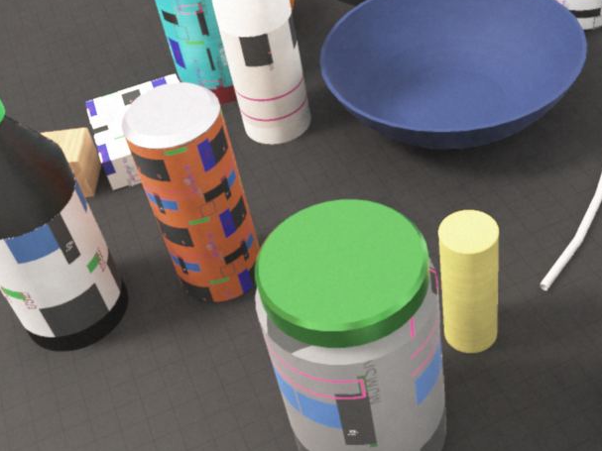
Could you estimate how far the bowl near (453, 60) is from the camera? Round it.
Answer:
0.66 m
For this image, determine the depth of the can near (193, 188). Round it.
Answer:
0.46 m
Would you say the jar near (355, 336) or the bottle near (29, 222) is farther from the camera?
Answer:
the bottle
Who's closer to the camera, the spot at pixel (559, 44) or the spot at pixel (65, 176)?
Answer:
the spot at pixel (65, 176)
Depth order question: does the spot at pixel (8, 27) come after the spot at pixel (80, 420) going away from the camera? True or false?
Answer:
true
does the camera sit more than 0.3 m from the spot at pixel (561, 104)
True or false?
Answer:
true
